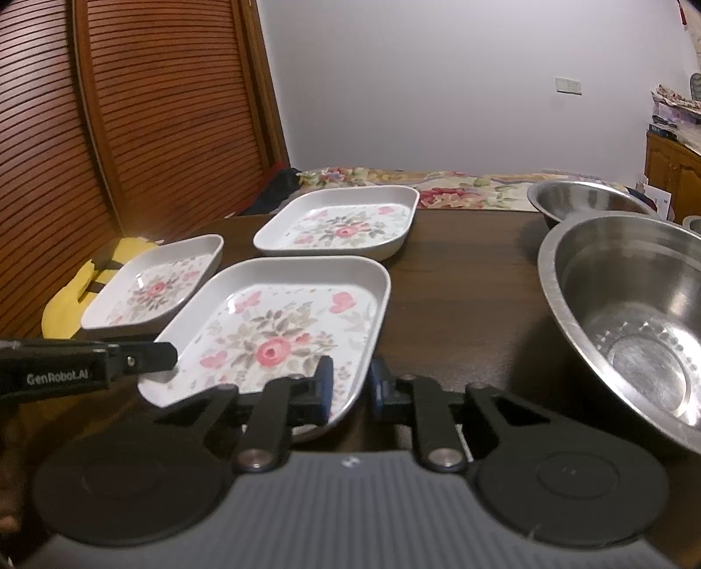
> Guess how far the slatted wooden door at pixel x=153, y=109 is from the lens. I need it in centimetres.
69.7 centimetres, roughly.
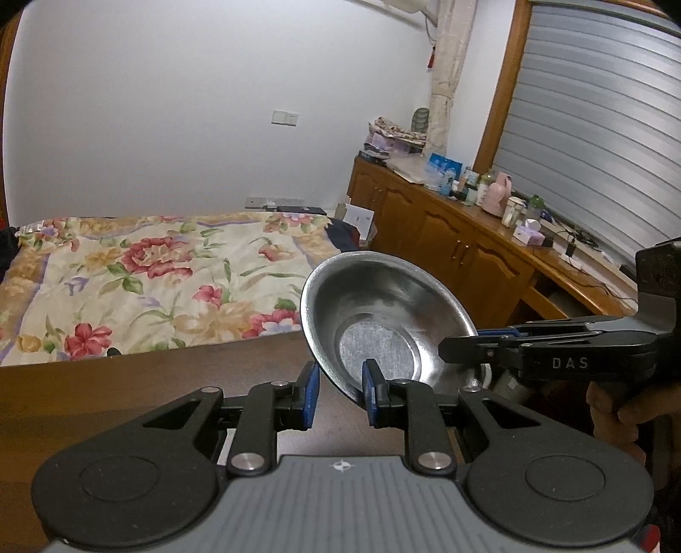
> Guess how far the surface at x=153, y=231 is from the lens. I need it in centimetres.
104.8 centimetres, roughly.
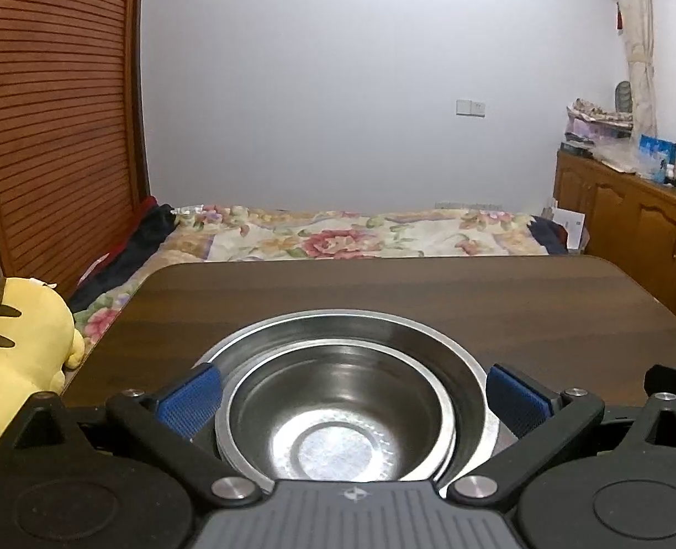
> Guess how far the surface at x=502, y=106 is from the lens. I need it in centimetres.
205.9 centimetres, roughly.
